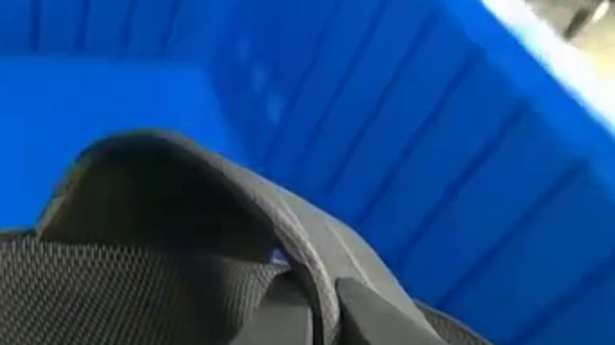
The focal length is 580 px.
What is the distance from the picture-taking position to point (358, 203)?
0.306 metres

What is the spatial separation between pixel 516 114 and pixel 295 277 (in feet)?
0.516

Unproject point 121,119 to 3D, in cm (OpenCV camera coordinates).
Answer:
(-13.0, -3.7, 40.5)

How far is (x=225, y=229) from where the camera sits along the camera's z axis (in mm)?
156

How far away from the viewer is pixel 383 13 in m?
0.298

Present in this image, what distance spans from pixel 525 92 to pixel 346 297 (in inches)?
6.44

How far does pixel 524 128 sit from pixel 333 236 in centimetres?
13.9

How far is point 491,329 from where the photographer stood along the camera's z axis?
9.15 inches

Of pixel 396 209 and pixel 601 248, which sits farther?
pixel 396 209

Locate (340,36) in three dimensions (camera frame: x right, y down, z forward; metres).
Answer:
(0.018, -0.074, 0.328)

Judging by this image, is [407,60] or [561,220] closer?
[561,220]

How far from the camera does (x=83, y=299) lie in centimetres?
14.1

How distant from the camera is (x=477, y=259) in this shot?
0.789 feet

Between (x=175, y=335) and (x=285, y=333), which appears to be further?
(x=175, y=335)

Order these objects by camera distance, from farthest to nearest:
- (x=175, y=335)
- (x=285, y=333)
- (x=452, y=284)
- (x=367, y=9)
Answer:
(x=367, y=9) > (x=452, y=284) > (x=175, y=335) > (x=285, y=333)

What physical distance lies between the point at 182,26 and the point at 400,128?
233 millimetres

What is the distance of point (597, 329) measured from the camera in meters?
0.200

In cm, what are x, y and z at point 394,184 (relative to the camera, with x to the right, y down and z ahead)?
(4.1, 0.6, 28.5)

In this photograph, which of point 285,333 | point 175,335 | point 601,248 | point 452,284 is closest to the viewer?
point 285,333

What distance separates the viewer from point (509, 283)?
0.748ft

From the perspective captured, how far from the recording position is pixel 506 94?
9.27 inches

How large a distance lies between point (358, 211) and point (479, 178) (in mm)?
78

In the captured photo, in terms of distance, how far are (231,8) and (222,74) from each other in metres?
0.049
